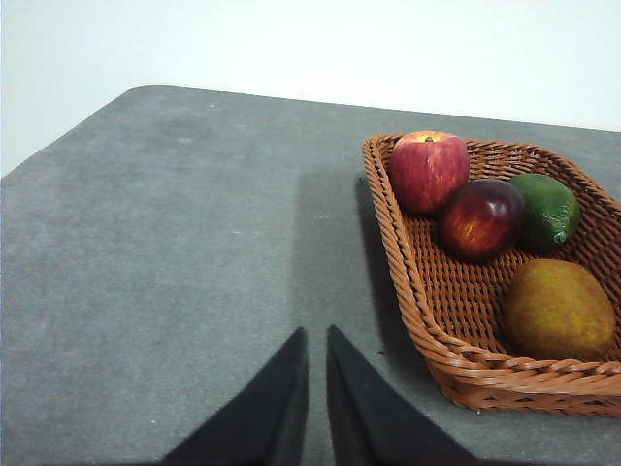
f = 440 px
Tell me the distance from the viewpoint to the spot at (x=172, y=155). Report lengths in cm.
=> roughly 48.4 cm
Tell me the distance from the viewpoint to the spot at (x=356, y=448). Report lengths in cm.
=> roughly 8.2 cm
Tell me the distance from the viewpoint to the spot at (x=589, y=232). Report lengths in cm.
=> roughly 34.9 cm
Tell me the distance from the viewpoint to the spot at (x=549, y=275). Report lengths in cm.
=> roughly 26.4 cm
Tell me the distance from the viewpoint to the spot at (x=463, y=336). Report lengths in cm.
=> roughly 27.9 cm
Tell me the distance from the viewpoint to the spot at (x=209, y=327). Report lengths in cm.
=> roughly 27.6 cm
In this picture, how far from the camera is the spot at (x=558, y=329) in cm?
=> roughly 24.1 cm
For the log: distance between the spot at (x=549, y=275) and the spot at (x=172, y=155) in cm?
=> roughly 38.6 cm
